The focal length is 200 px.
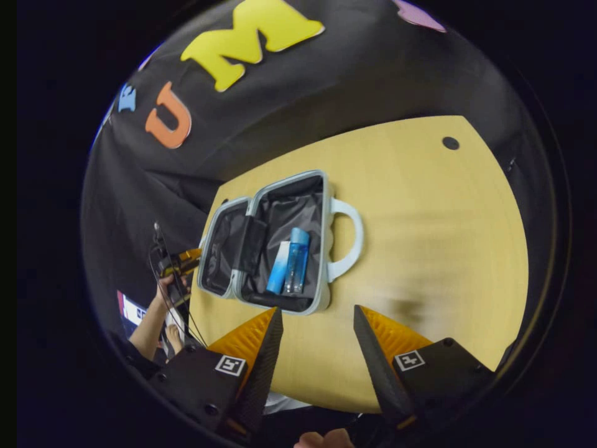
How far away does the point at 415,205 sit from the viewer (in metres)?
0.39

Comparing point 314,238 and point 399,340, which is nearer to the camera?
point 399,340

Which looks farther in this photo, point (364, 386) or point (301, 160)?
point (301, 160)

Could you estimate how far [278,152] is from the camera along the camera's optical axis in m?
0.78

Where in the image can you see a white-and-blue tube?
(277,269)

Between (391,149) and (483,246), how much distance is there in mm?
369

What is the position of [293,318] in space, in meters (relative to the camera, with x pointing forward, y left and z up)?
(0.431, 0.014, -0.250)

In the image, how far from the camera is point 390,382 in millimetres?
54

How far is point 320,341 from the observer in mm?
370

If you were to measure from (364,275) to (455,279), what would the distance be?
18.9 centimetres

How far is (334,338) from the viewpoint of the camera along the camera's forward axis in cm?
35.8

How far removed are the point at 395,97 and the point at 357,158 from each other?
11.07 inches

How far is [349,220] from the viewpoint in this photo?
469 mm

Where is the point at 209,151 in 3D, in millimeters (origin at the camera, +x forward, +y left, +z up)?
(725, 358, 338)

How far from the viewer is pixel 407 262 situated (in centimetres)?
35.1

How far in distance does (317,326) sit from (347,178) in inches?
16.72

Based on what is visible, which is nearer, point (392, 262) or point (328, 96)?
point (392, 262)

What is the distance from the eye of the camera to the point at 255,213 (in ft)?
1.87
